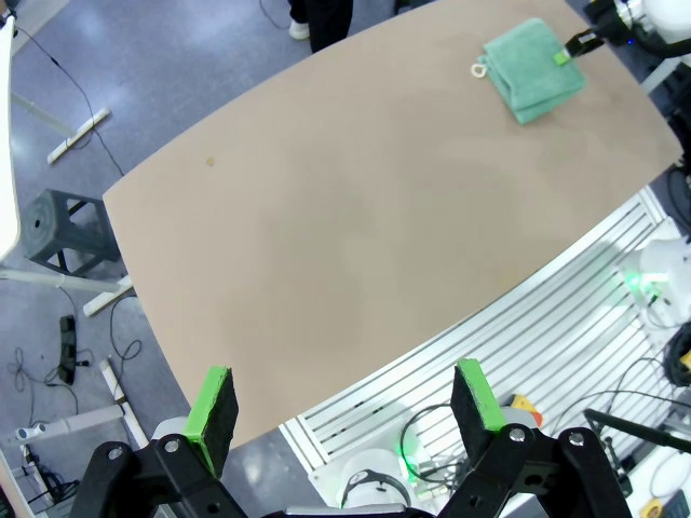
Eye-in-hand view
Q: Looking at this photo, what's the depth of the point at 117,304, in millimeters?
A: 1658 millimeters
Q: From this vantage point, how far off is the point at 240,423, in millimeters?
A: 645 millimeters
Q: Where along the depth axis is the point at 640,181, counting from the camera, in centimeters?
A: 64.0 centimeters
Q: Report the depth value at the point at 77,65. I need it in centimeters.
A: 191.1 centimeters
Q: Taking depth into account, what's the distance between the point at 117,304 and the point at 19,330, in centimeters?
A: 80.8 centimeters
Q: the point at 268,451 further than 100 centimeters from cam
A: Yes
